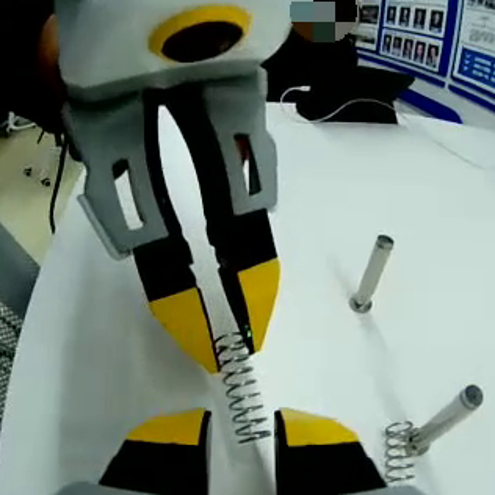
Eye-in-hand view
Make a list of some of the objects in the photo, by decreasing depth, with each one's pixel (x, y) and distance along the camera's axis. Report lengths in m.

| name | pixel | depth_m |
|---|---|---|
| silver metal rod | [362, 301] | 0.214 |
| silver metal rod | [470, 398] | 0.105 |

